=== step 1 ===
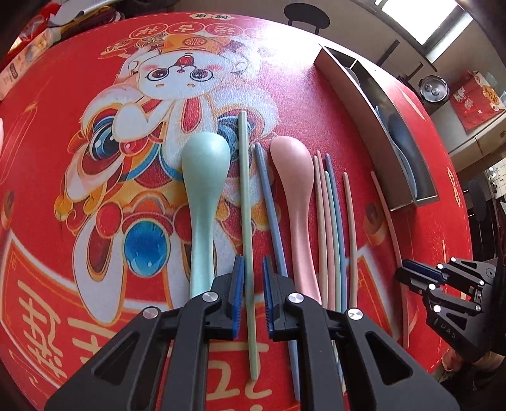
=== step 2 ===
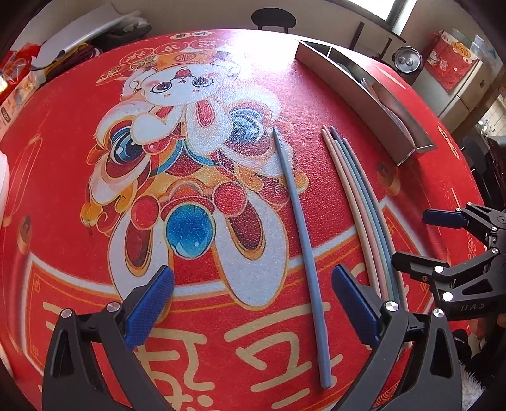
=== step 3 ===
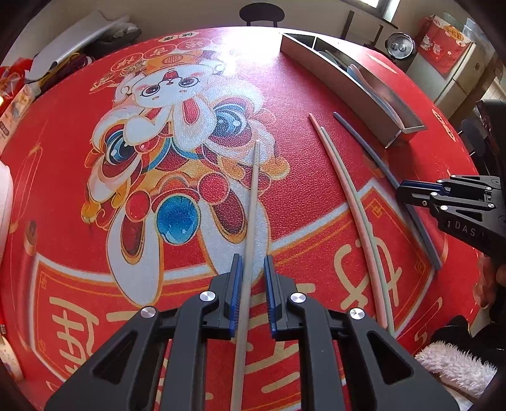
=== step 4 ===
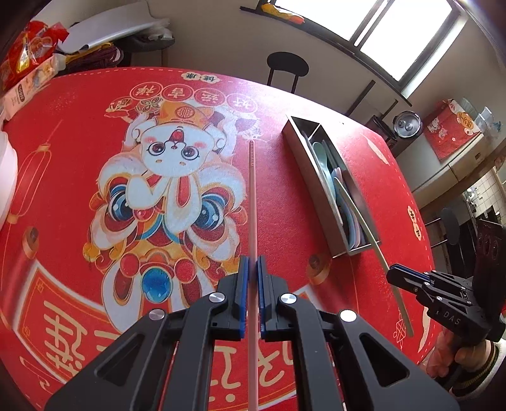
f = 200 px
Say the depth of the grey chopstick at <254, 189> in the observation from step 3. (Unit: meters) 0.152
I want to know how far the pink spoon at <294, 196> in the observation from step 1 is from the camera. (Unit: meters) 0.144
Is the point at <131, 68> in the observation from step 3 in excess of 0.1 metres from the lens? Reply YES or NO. YES
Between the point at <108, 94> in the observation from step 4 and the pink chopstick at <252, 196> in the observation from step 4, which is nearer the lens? pink chopstick at <252, 196> in the observation from step 4
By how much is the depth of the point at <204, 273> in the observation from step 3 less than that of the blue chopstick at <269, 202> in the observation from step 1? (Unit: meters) 0.021
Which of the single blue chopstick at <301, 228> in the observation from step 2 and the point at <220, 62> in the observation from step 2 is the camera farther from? point at <220, 62> in the observation from step 2
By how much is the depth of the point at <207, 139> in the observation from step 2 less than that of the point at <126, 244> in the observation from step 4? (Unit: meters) 0.025
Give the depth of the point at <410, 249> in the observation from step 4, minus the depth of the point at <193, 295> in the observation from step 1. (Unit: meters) 0.257
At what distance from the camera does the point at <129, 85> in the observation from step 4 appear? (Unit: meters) 0.310
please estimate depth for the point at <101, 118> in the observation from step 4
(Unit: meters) 0.249
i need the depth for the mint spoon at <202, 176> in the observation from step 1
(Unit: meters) 0.126
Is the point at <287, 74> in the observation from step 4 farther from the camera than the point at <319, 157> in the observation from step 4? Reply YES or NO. YES
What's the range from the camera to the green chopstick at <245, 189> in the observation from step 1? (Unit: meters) 0.147
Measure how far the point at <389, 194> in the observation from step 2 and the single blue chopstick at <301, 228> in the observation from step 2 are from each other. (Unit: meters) 0.118
